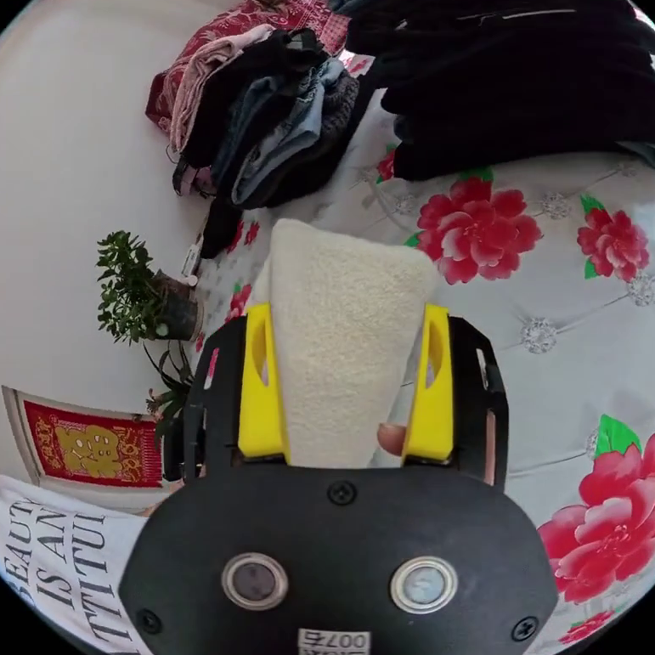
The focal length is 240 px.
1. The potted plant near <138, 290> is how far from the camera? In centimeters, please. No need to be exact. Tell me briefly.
About 81 cm.
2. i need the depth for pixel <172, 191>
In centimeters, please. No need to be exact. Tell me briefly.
I'd say 111 cm.
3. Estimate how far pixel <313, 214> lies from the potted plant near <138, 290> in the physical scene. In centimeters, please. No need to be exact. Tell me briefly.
They're about 82 cm apart.
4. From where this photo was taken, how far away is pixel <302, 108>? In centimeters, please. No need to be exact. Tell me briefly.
32 cm or so.
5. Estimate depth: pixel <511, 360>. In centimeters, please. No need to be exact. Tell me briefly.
Depth: 20 cm.
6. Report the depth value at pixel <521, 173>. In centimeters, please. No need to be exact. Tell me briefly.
22 cm, roughly.
